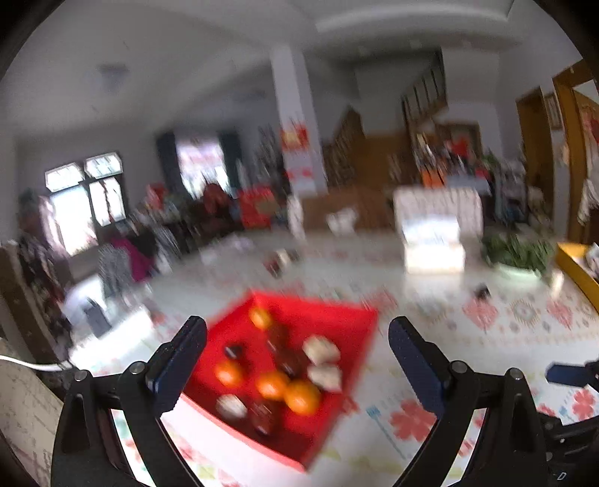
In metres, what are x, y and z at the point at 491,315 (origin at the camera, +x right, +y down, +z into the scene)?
(0.297, 0.098, 0.252)

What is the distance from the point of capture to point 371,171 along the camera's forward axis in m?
3.56

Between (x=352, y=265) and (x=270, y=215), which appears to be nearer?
(x=352, y=265)

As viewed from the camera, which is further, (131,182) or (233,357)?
(131,182)

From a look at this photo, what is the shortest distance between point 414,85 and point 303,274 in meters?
4.94

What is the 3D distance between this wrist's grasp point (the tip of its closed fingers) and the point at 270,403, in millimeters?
130

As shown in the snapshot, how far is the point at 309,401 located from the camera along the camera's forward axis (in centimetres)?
18.5

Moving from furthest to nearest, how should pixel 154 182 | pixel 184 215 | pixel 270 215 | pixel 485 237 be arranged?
pixel 154 182 > pixel 184 215 > pixel 270 215 > pixel 485 237

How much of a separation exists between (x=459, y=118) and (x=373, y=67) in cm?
202.8

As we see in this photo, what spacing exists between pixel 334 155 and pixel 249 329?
3.62 meters

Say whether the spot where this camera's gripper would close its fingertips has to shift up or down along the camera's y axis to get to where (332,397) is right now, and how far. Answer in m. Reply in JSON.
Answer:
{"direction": "down", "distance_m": 0.118}

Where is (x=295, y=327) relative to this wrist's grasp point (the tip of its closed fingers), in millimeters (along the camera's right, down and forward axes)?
(-5, 79, 206)

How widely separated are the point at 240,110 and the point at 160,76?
95.86 inches

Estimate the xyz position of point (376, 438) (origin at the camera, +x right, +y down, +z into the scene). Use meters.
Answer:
(0.071, 0.170, 0.150)

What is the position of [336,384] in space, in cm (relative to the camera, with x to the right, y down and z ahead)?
(3.9, 13.5, 20.5)

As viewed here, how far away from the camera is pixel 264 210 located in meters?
2.80

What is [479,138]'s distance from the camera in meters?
2.94

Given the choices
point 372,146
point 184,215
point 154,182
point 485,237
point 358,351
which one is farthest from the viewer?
point 154,182

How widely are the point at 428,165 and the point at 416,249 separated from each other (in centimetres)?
240.0

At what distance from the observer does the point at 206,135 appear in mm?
5005

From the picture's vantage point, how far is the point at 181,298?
1.608 feet

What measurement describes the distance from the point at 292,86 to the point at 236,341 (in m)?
2.84

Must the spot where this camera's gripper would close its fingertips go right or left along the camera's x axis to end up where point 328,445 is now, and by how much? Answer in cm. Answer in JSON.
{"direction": "right", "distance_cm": 2.8}

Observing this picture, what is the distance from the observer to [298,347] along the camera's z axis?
29.2 centimetres

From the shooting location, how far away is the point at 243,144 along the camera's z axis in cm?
522.9

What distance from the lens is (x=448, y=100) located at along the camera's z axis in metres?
2.99
